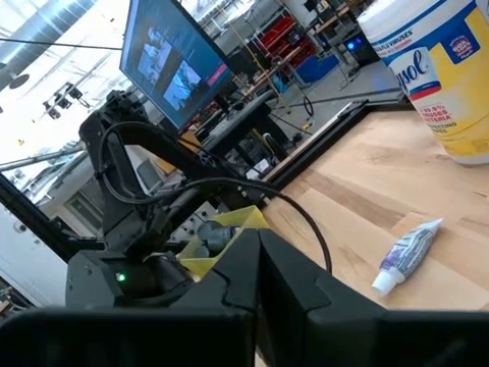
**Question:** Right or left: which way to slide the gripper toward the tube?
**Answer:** right

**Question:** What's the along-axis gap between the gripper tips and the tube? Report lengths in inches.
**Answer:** 7.0 inches

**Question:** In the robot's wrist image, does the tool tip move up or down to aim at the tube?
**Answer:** down

